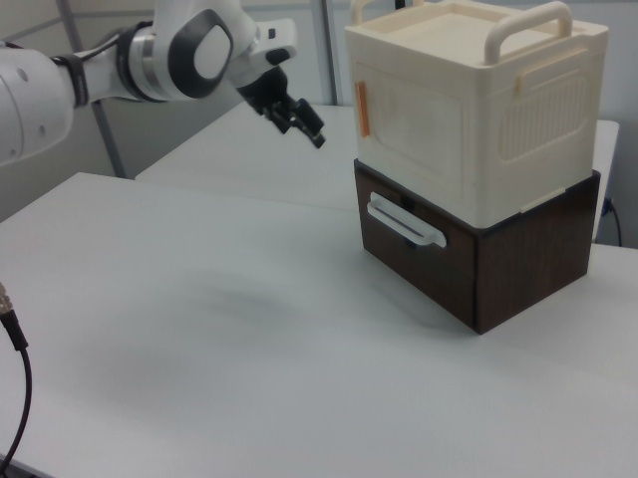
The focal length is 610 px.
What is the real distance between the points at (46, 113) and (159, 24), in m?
0.221
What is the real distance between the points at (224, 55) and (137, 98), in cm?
14.1
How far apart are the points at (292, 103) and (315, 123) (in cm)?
4.9
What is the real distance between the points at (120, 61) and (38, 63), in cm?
19.7
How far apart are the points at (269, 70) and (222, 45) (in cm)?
12.1
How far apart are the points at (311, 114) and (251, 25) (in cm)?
15.7
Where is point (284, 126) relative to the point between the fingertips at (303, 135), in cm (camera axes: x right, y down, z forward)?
-3.3, -1.9, 2.3
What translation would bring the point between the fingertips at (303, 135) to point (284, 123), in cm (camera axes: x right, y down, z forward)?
-3.3, -2.4, 2.0
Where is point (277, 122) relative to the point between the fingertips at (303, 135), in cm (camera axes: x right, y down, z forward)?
-4.4, -2.4, 0.9
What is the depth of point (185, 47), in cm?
73.9
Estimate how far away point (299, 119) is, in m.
0.913
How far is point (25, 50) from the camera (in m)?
0.610
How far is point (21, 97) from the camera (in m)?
0.574
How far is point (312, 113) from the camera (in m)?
0.920
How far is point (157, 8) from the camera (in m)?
0.757
